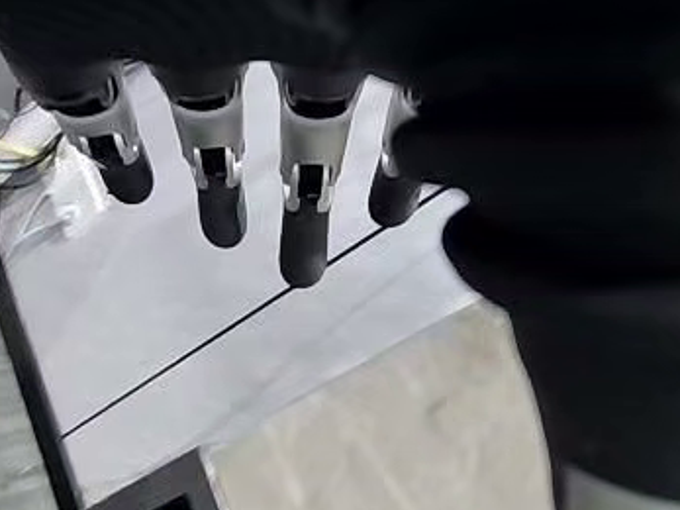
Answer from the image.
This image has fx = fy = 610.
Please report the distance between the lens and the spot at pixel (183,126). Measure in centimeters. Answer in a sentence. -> The distance from the camera to the spot at pixel (183,126) is 15.1 centimeters.
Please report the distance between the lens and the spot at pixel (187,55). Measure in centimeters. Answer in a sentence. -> The distance from the camera to the spot at pixel (187,55) is 8.4 centimeters.
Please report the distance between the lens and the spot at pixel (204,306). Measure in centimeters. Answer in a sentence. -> The distance from the camera to the spot at pixel (204,306) is 82.6 centimeters.
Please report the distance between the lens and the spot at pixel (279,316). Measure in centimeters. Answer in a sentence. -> The distance from the camera to the spot at pixel (279,316) is 78.3 centimeters.
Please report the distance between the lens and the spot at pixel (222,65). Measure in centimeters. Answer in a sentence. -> The distance from the camera to the spot at pixel (222,65) is 8.7 centimeters.
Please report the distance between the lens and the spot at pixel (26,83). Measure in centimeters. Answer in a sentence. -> The distance from the camera to the spot at pixel (26,83) is 10.5 centimeters.
